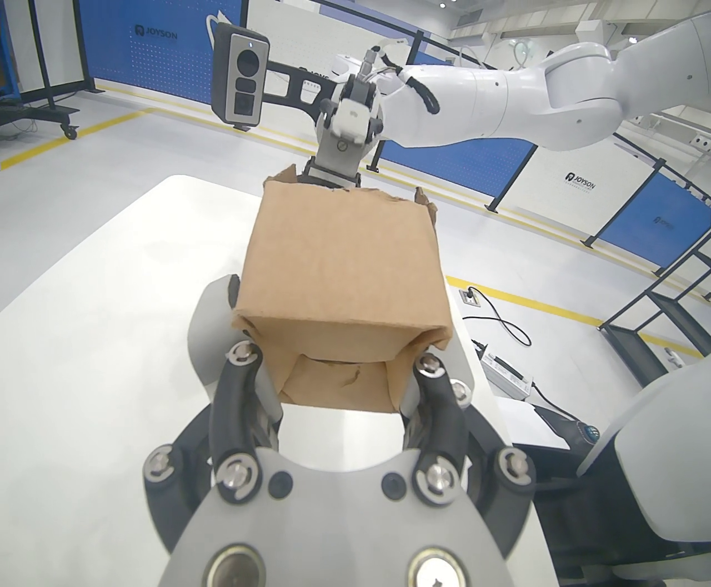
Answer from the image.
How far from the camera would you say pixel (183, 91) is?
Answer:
246.0 cm or so.
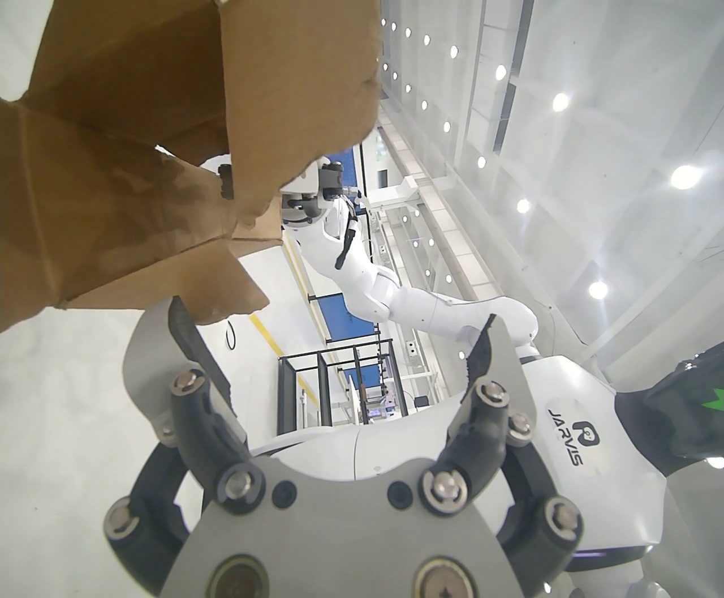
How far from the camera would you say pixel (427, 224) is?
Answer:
650.1 cm or so.
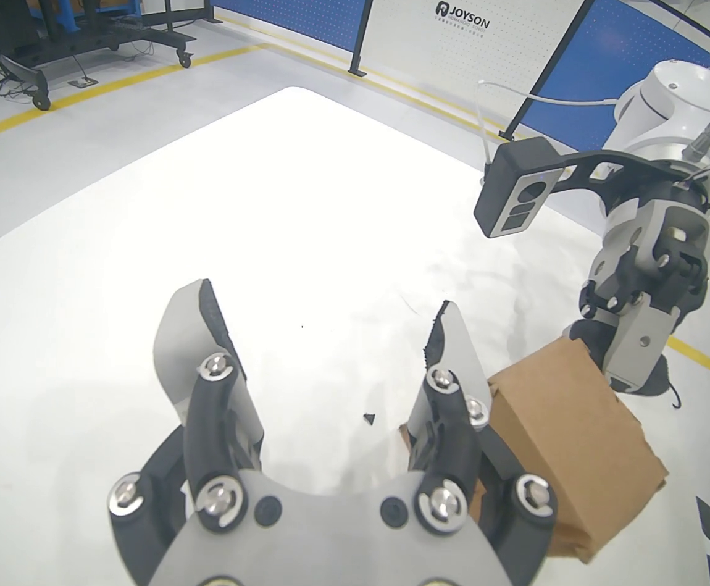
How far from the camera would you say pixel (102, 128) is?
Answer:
124.6 cm or so.
